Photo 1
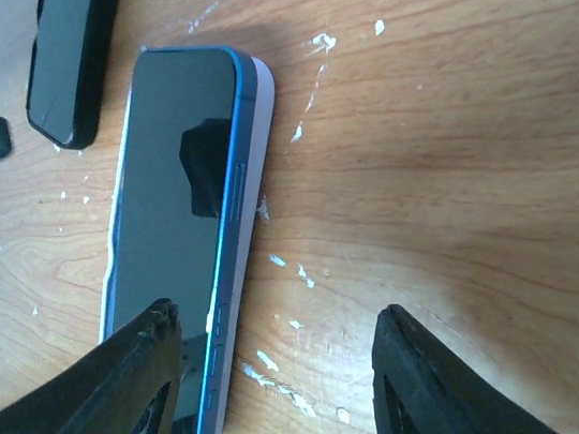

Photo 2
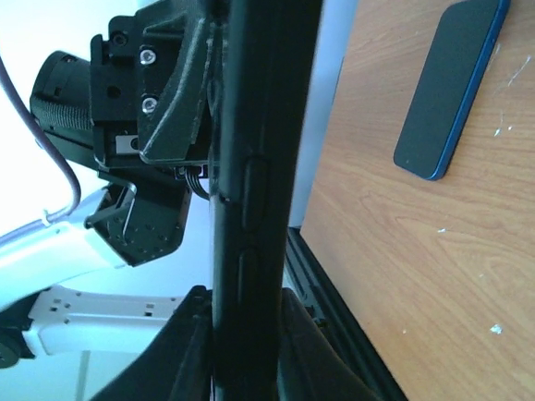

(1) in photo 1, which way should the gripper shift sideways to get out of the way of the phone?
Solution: right
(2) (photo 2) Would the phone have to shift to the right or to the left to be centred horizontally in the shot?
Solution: left
